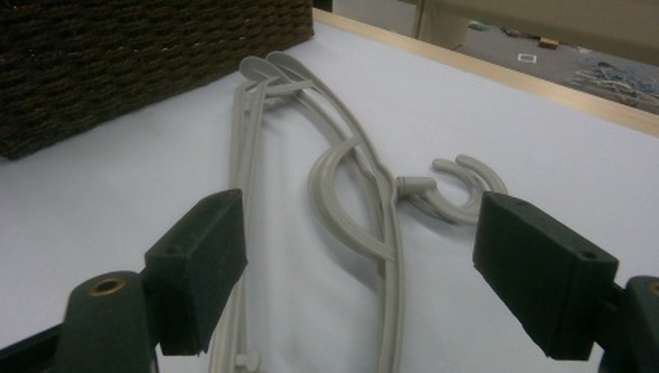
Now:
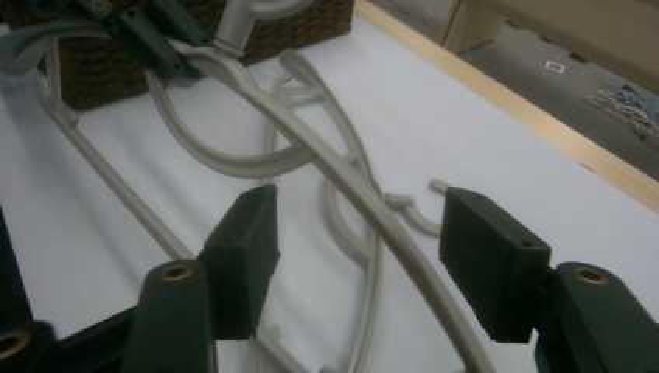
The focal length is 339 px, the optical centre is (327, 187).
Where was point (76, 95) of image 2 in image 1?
[5, 139]
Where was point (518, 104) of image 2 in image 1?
[507, 75]
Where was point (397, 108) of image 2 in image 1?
[377, 96]
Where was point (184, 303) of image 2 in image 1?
on the gripper
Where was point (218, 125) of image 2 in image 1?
[177, 146]
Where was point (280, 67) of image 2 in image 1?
[243, 80]
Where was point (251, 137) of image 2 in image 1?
[216, 152]
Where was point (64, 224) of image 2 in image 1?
out of view
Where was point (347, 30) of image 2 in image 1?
[310, 35]
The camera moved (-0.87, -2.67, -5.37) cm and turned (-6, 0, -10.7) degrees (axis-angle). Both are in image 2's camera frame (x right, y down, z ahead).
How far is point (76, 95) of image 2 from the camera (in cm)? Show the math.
Same point in image 1: (5, 139)
Lens distortion: small
Without the rotation = (5, 139) rotated by (6, 0, 10.7) degrees = (14, 41)
Disparity in x = 14 - 76 = -62 px
Pixels from centre = 14 - 327 = -313 px
Depth = (focal length * move right - pixels from centre * move ahead) / disparity = (339 * (-0.87) - (-313) * (-5.37)) / (-62) = (-294.93 - 1680.81) / (-62) = -1975.74 / (-62) = 31.9 cm
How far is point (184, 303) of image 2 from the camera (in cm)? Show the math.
Same point in image 1: it moves with the camera, so can't triangulate
Depth: about 5.7 cm
